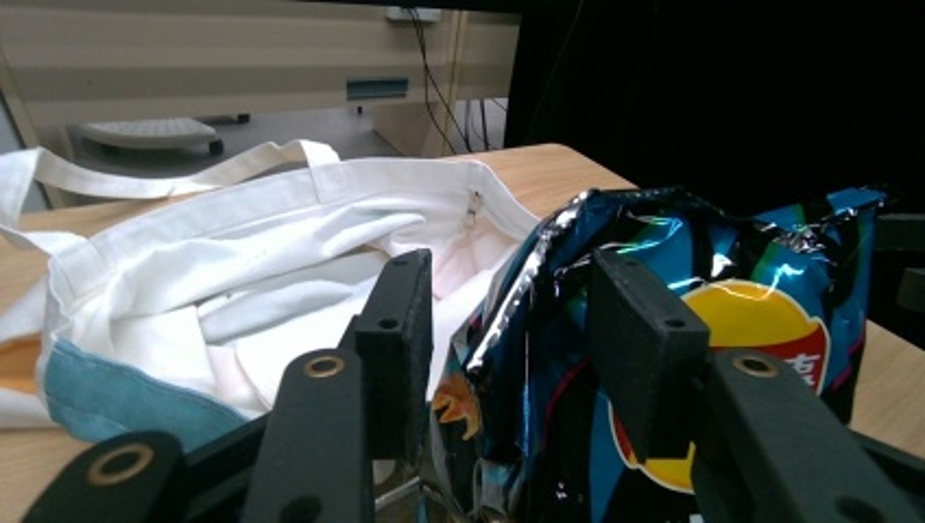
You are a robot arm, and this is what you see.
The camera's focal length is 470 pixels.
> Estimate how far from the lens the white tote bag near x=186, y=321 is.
29.8 centimetres
